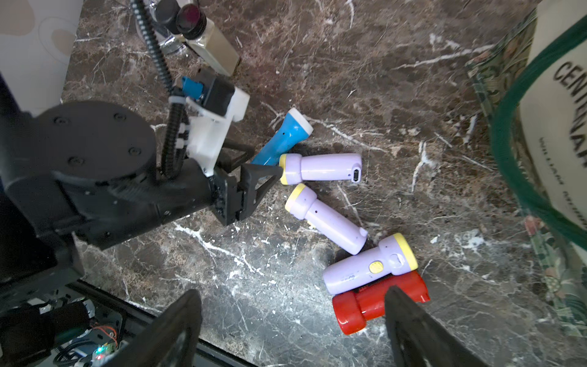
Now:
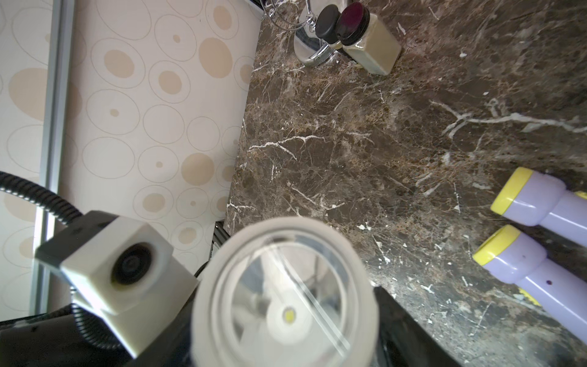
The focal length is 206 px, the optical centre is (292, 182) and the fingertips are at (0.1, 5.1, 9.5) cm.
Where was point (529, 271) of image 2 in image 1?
[308, 207]
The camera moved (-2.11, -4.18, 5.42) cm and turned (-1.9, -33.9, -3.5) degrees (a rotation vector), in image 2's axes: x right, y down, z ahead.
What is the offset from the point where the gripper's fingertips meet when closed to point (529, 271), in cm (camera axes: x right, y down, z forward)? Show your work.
Same point in image 1: (308, 207)
Lens distortion: small
Corrected for the turn = (308, 207) rotated by (1.9, 33.9, 3.5) degrees = (452, 211)
Shift in x = 452 - 529 = -77 px
Pixels from centre = 452 - 292 = 160 px
Depth = (focal length × move right - pixels from centre × move ahead) / shift = (206 × (-2.11) - 160 × 5.42) / (-77) = (-434.66 - 867.2) / (-77) = -1301.86 / (-77) = 16.9 cm
Right of the camera ≈ 19.6 cm
Down from the camera ≈ 6.8 cm
Offset = (right, down, depth) - fingertips = (19.6, 6.8, 16.9) - (0.1, 5.1, 9.5) = (19.5, 1.7, 7.4) cm
Between the fingers? no
